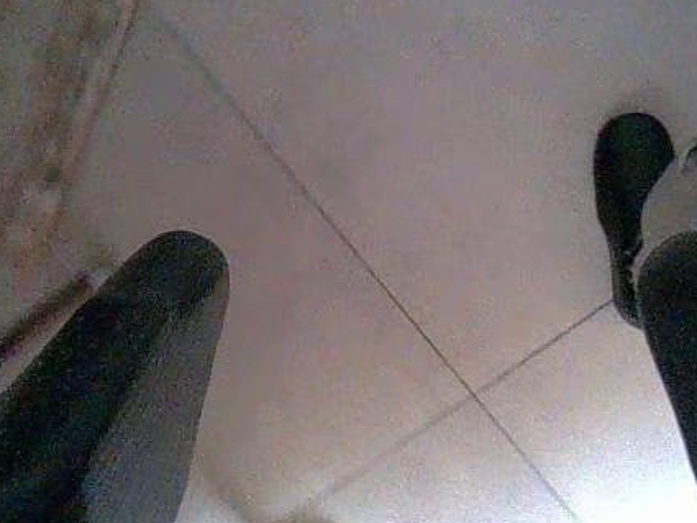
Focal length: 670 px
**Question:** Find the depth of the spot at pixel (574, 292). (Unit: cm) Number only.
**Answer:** 58.9

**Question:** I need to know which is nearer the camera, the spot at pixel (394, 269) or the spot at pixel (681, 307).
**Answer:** spot at pixel (681, 307)

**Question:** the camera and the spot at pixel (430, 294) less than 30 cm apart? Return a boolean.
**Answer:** false

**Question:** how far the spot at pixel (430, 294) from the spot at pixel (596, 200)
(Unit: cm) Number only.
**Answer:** 17.0

